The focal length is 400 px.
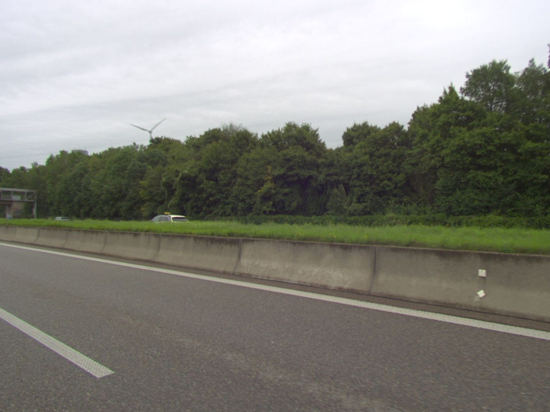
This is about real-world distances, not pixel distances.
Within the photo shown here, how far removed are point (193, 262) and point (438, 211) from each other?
3245cm

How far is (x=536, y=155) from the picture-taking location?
31187 mm

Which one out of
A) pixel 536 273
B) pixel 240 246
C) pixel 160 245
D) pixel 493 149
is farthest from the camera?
pixel 493 149

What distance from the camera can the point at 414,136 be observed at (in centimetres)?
4373

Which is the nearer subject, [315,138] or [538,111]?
[538,111]

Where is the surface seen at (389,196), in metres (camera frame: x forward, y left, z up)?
(41.77, -11.95, 1.03)

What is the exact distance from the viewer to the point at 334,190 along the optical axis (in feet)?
160

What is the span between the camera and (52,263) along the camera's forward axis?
40.4 ft

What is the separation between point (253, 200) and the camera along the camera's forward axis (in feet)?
174

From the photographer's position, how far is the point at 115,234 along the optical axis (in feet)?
45.0

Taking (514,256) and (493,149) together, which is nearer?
(514,256)

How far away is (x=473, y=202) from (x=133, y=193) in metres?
60.2

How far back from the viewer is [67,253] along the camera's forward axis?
15403 millimetres

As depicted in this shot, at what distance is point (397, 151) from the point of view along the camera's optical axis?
4287cm

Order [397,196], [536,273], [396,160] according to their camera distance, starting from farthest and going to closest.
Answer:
[396,160], [397,196], [536,273]

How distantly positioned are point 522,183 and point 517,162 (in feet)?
7.54

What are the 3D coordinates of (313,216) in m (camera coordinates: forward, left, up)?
(51.13, -4.92, -1.28)

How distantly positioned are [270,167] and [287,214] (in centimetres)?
627

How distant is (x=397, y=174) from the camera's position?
42.1 m

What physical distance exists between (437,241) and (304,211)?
45.8 meters

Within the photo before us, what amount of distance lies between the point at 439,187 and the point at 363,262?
1262 inches

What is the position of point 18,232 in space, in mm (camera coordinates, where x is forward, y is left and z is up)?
(21084, 12924, -1320)
